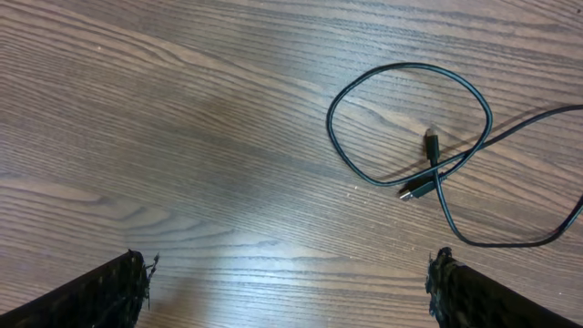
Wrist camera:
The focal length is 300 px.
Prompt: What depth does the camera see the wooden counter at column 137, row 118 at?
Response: 27.6 centimetres from the camera.

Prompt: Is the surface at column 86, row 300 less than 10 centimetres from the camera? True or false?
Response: true

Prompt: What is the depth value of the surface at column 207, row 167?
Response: About 29.0 centimetres.

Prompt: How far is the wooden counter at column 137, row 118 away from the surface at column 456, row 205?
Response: It's about 33.3 centimetres.

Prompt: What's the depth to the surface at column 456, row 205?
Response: 31.2 centimetres, roughly.

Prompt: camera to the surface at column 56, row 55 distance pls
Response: The surface at column 56, row 55 sits about 26.0 centimetres away.

